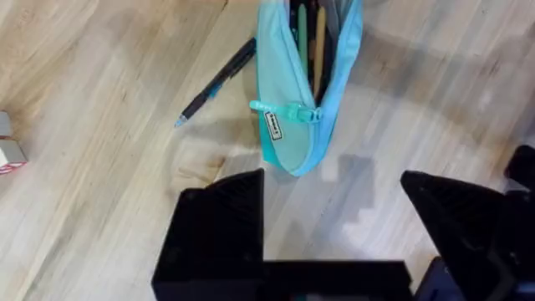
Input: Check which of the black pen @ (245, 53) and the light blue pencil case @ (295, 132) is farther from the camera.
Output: black pen
